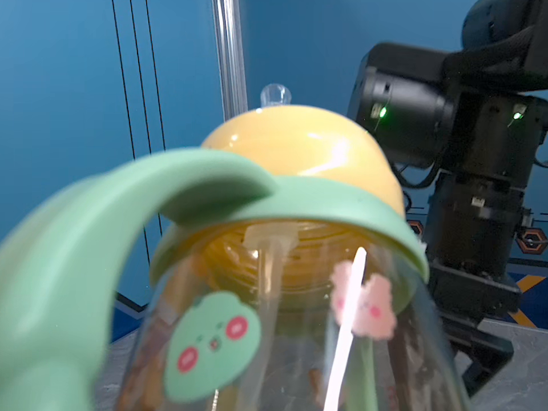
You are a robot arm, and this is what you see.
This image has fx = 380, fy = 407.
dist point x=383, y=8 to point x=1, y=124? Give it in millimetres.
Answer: Around 639 mm, point to point.
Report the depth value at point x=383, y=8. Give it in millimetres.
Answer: I'd say 683 mm.
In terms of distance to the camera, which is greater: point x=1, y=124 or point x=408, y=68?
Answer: Probably point x=1, y=124.
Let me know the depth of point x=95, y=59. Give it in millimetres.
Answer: Roughly 653 mm.
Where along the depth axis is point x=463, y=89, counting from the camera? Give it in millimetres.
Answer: Depth: 231 mm.
